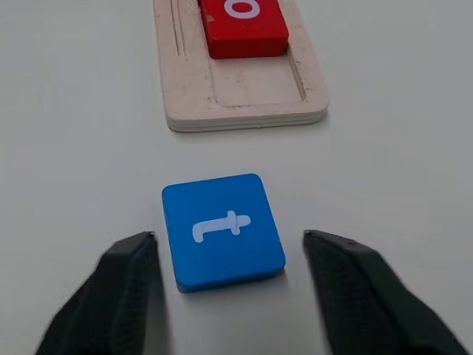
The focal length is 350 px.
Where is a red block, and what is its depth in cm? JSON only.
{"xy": [243, 28], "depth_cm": 13.6}
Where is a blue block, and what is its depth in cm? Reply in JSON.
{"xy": [223, 237], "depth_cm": 9.9}
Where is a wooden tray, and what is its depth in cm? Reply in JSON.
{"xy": [210, 94], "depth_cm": 12.9}
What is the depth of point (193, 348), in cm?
9.3
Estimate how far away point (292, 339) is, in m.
0.094
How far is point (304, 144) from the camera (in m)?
0.127
